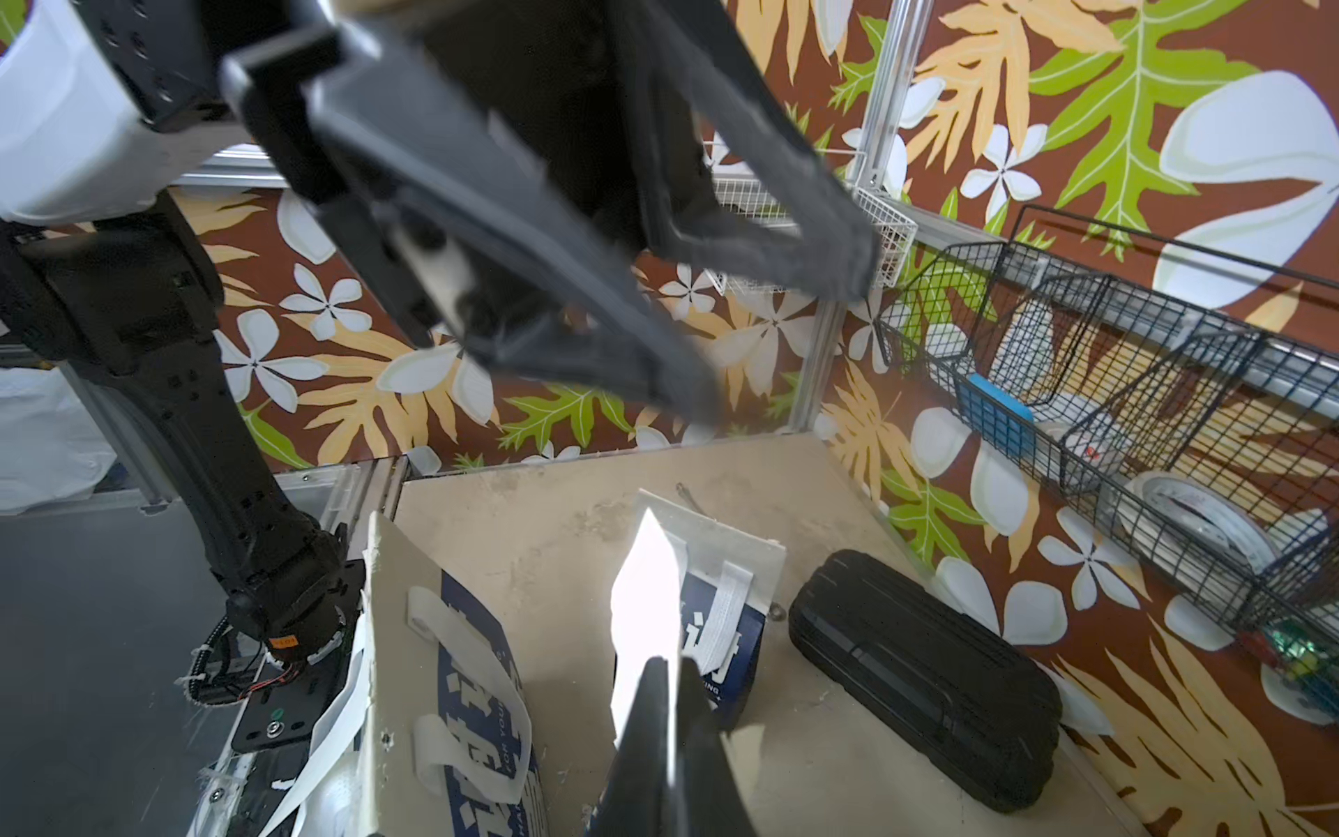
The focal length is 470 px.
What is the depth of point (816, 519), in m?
0.723
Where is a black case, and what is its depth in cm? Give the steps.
Pixel: (936, 675)
Edges: (891, 727), (977, 623)
Apparent size = √((977 - 891)² + (727 - 623)²) = 135 px
Actual size ≈ 14.5 cm
Depth = focal length · actual size / apparent size = 470 · 14.5 / 135 = 50.5 cm
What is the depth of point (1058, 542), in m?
0.512
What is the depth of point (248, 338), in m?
0.610
